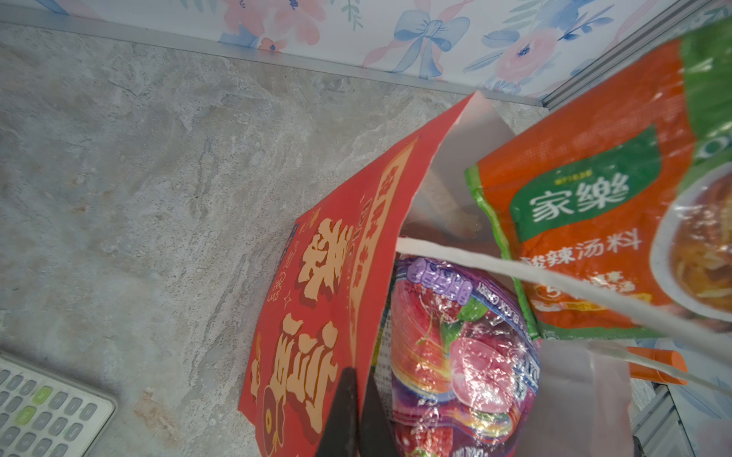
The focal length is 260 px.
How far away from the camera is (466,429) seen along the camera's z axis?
12.4cm

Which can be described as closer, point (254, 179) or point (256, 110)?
point (254, 179)

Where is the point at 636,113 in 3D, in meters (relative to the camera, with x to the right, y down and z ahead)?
(0.087, -0.036, 0.080)

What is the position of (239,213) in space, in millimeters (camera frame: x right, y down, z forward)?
(-147, -23, 313)

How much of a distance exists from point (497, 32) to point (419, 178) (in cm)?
58.0

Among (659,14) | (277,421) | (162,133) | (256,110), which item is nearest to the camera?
(277,421)

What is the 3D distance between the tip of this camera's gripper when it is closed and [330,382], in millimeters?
15

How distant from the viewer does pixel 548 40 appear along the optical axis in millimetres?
540

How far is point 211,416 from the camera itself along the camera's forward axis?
10.05 inches

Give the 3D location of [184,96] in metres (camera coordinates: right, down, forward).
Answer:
(-0.220, -0.161, 0.320)

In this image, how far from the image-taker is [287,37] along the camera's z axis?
396mm

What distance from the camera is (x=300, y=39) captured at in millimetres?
404

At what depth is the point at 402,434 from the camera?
112 mm

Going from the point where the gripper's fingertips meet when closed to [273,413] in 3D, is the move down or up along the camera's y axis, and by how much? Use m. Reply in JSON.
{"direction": "down", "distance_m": 0.049}

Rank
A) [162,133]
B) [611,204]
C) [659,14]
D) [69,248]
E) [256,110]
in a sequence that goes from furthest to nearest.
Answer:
[659,14]
[256,110]
[162,133]
[69,248]
[611,204]

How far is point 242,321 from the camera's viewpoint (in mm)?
286

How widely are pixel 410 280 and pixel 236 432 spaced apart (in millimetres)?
264

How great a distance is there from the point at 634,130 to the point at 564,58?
74.2 centimetres

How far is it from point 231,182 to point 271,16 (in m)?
0.23

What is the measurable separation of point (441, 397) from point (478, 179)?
0.312 ft

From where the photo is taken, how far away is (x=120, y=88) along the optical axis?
11.56 inches

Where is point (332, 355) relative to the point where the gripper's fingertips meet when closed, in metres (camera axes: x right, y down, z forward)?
(-0.011, -0.003, 0.014)

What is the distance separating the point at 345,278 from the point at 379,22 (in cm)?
45.1

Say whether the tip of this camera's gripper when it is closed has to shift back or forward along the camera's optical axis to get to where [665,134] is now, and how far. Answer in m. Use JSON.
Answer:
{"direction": "back", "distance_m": 0.017}

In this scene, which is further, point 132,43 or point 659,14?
point 659,14

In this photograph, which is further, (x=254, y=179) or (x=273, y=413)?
(x=254, y=179)

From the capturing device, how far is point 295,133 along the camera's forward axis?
0.37 meters
